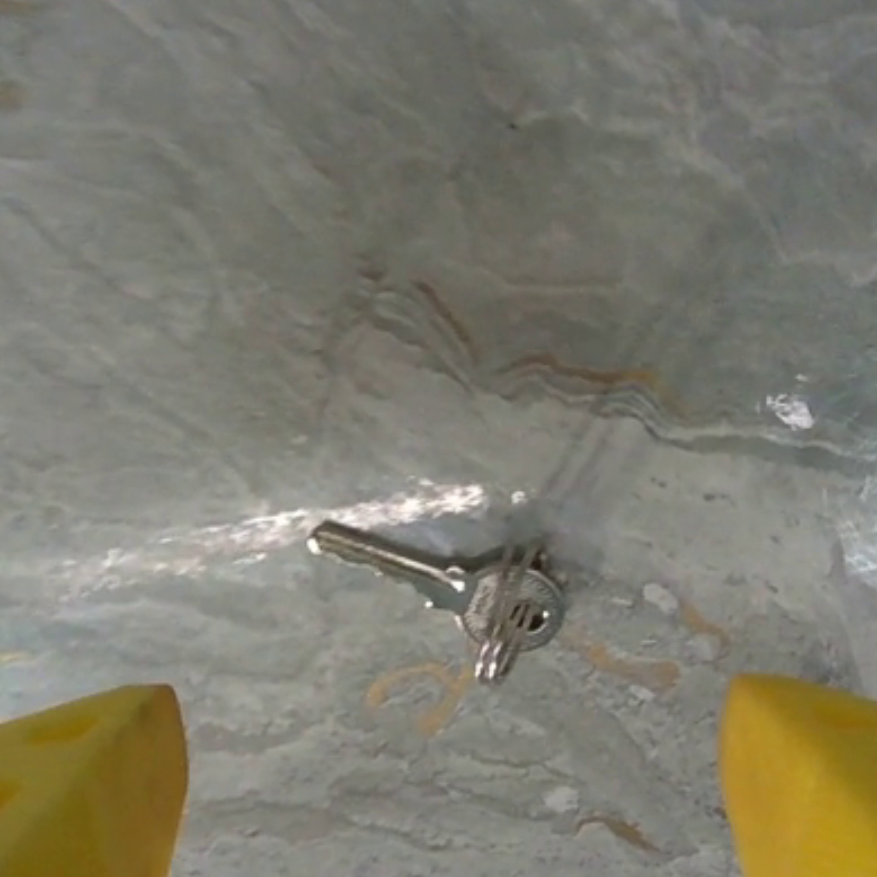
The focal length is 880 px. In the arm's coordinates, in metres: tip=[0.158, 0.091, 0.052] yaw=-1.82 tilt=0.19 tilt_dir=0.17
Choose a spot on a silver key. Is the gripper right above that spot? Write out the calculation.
Silver key: pixel (443, 580)
Where the gripper would land: (475, 548)
Gap right in the image ≈ -0.005 m
Gap up in the image ≈ -0.005 m
Image right, in the arm's axes = (cos(yaw), sin(yaw)) = (cos(-1.82), sin(-1.82)) = (-0.247, -0.969)
Image up, in the arm's axes = (-sin(yaw), cos(yaw)) = (0.969, -0.247)
Move = gap right × image right + gap up × image up = -0.005 × (-0.247, -0.969) + (-0.005) × (0.969, -0.247) = (-0.004, 0.006) m
Goal = tip + move = (0.158, 0.091) + (-0.004, 0.006) = (0.154, 0.097) m
Distance to move = √((-0.004)² + 0.006²) = 0.007 m
Lined up (within 0.02 m)? 0.007 < 0.02, so yes
